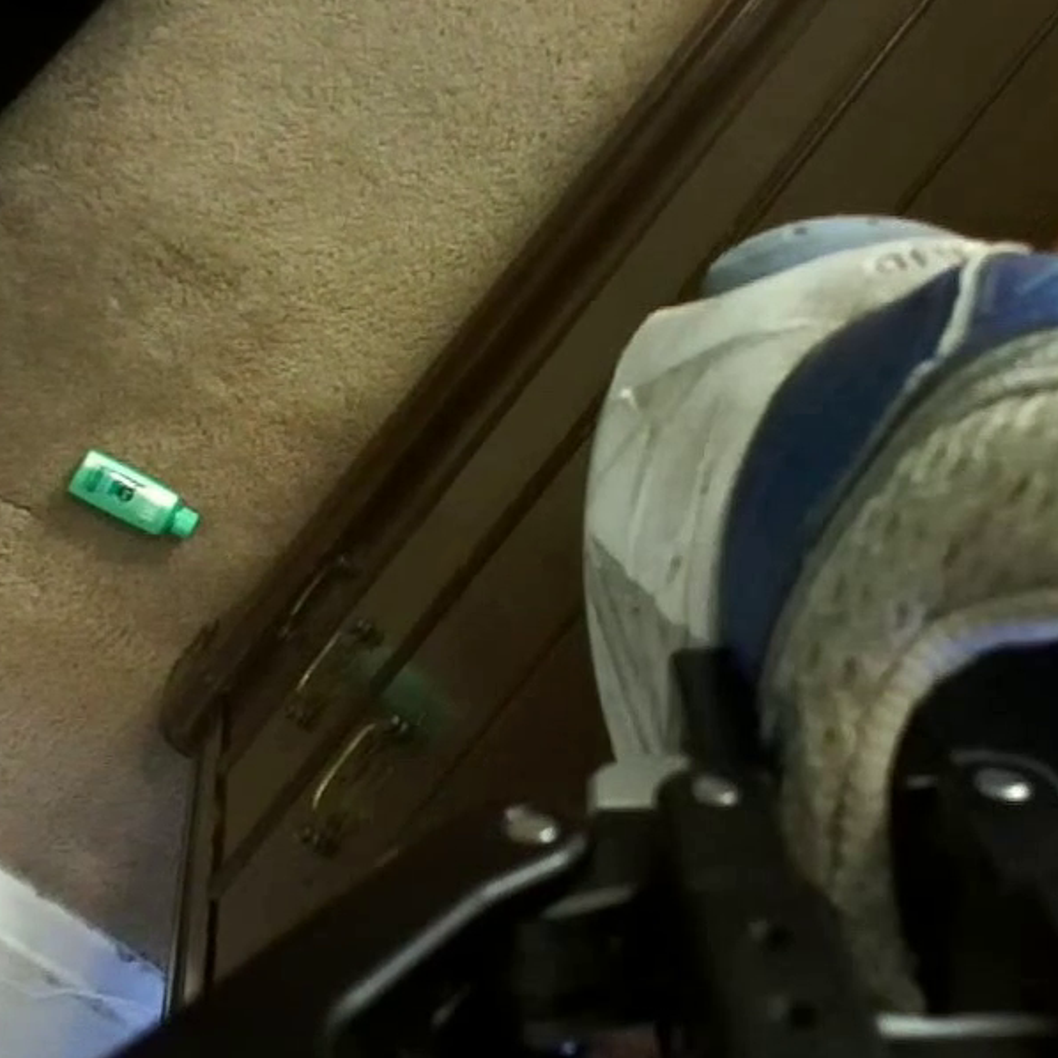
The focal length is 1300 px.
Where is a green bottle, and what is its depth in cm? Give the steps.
Location: (131, 498)
Endpoints: (74, 469), (194, 529)
Span in the image = sqrt((194 - 74)**2 + (529 - 469)**2) = 134 px
Actual span ~ 10.3 cm
Depth = focal length * actual span / span in the image = 1300 * 10.3 / 134 = 99.9 cm
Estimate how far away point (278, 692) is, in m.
0.85
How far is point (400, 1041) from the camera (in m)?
0.10
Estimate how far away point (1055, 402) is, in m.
0.12
